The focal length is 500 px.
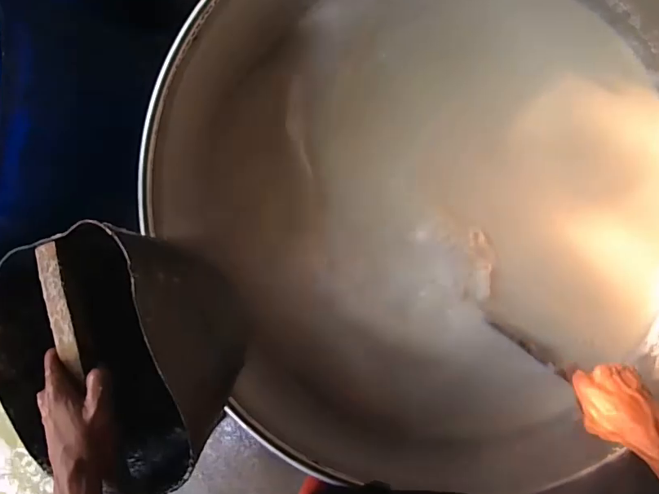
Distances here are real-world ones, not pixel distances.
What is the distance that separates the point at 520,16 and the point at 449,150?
257 millimetres

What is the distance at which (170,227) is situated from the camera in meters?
0.674

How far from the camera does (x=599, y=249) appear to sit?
26.78 inches

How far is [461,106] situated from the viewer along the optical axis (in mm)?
728

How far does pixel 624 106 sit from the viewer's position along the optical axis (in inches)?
25.84

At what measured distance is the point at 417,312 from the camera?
749mm

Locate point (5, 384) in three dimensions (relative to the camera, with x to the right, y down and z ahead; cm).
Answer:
(-36.8, 15.2, 46.4)

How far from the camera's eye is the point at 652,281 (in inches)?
25.71

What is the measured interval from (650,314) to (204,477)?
147.9cm

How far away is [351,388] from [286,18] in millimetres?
567

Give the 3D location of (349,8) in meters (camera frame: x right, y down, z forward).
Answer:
(0.036, -0.389, 0.746)

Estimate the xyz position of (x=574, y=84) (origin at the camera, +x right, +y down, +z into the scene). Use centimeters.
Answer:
(38.1, -25.6, 67.7)

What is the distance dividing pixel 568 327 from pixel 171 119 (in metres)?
0.646

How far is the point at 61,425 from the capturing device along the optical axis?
1.272 ft

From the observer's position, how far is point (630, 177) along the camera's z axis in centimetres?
66.1

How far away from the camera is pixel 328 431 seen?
647mm
